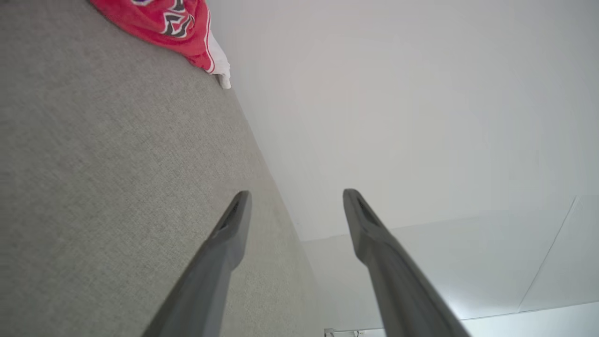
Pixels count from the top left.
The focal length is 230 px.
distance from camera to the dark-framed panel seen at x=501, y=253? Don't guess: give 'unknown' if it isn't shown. unknown
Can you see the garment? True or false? True.
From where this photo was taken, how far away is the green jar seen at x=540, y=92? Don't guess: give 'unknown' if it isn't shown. unknown
